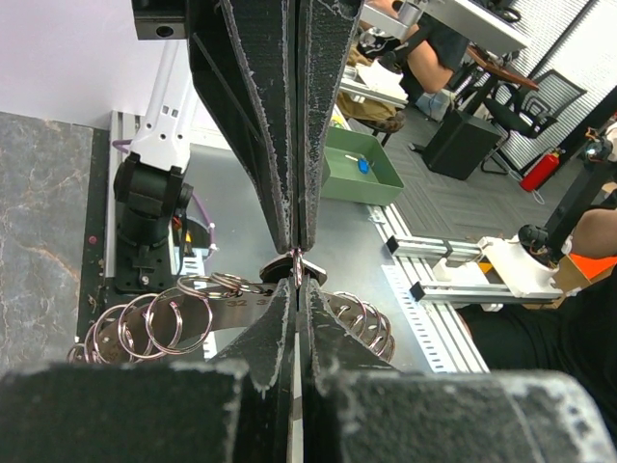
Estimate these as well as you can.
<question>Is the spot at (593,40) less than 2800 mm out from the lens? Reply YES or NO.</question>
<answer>NO</answer>
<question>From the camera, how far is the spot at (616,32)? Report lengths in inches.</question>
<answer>138</answer>
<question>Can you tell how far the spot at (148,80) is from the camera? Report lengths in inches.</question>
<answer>28</answer>
